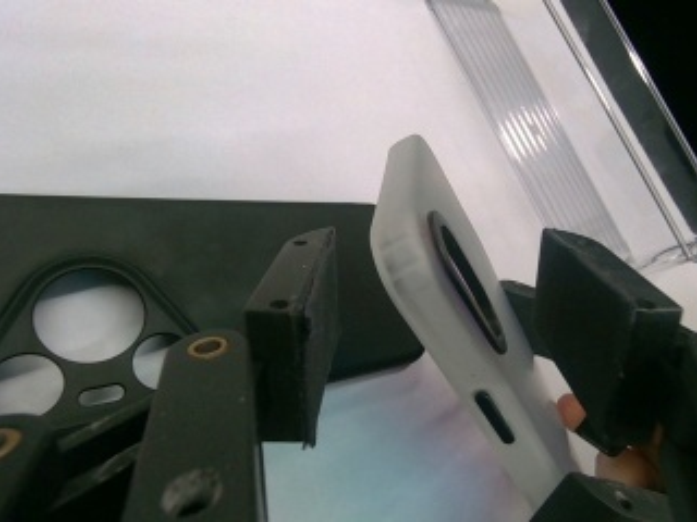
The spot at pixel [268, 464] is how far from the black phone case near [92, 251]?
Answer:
0.093 m
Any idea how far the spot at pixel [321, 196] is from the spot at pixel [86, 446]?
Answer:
0.171 m
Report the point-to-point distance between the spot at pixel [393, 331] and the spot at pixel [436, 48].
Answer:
0.219 m
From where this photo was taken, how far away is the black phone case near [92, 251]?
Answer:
0.158 m
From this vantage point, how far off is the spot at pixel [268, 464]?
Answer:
0.170 m
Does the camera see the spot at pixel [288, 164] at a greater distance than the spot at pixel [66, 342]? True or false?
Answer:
true
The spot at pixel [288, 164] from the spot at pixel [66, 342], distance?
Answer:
0.115 m
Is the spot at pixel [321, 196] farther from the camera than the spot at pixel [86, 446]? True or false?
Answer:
true
